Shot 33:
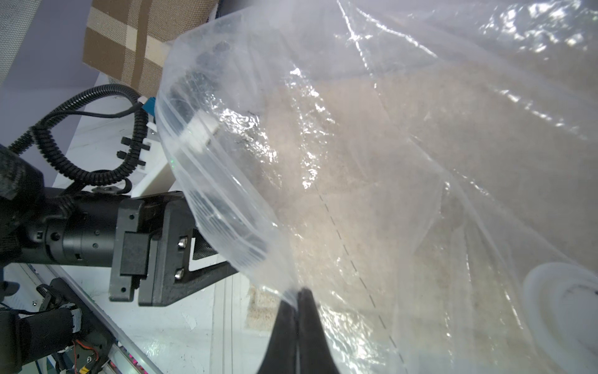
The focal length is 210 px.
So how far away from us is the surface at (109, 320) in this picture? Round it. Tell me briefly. About 14 in from the camera.
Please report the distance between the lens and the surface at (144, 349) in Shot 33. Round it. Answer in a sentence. The depth is 13 in.
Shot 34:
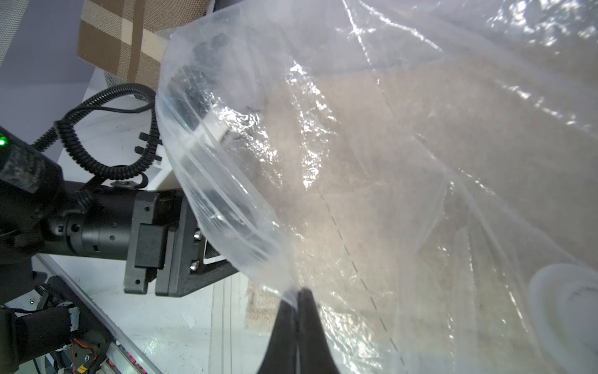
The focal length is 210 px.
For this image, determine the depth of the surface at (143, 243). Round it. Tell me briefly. 6 in.
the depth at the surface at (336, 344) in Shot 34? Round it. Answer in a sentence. It's 8 in away.
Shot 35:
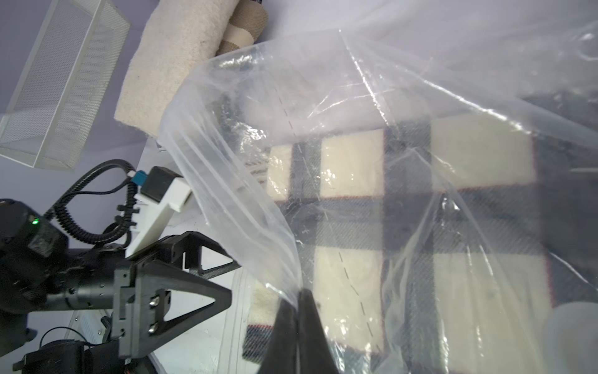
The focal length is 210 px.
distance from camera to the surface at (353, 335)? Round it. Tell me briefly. Roughly 8 in from the viewpoint.
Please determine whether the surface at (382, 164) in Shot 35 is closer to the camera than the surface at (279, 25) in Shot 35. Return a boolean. true
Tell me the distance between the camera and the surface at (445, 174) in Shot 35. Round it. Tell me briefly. Around 8 in.
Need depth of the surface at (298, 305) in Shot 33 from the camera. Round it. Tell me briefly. Approximately 3 in.
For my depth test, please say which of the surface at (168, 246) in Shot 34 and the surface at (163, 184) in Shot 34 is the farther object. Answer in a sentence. The surface at (163, 184) in Shot 34 is deeper.
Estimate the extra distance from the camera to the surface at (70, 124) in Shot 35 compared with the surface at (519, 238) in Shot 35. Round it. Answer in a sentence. It's 10 in farther away.
